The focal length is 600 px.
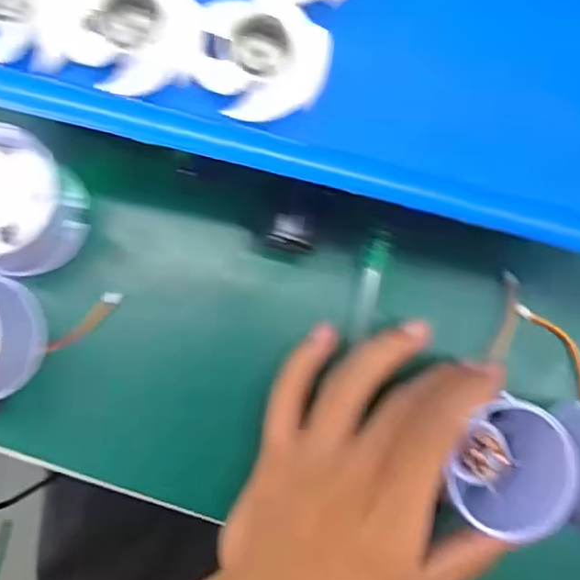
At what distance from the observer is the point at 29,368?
0.26m

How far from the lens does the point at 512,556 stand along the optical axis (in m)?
0.39

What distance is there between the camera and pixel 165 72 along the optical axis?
20.0 cm

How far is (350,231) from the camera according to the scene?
0.859 ft

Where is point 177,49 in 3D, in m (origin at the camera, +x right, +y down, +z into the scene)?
(-0.039, -0.083, 0.197)

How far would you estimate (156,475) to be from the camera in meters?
0.31

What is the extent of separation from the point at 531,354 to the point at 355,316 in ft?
0.30

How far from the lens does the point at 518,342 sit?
0.955ft

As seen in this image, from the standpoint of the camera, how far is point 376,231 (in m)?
0.26

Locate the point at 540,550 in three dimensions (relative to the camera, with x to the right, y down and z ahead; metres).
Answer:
(0.150, 0.155, 0.377)

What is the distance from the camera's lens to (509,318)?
11.32 inches

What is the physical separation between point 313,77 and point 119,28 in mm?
69

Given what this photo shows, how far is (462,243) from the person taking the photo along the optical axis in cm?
28.9

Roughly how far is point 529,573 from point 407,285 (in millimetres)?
214

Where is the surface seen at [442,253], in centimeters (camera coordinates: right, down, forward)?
(7.3, -1.9, 29.0)
